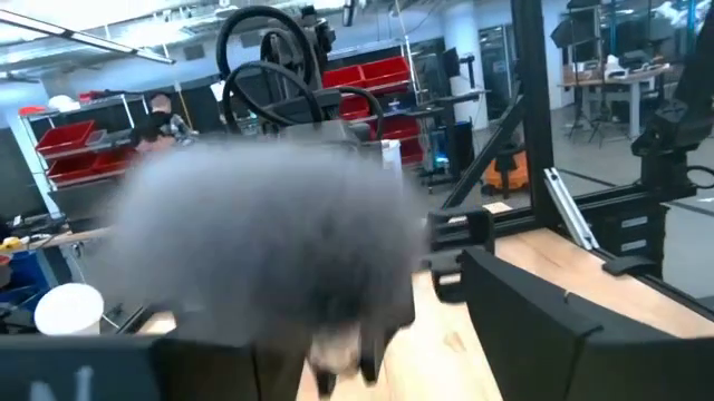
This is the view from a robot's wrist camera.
- Is the spot at [578, 216] nearer the camera than the spot at [563, 97] is? Yes or no?
= yes
- Depth of the spot at [519, 187] from the viewer in feet? Just the number.
= 10.6
- Based on this photo, what's the distance between the spot at [638, 82] and the spot at [578, 216] in feet? Just the number.
= 13.3
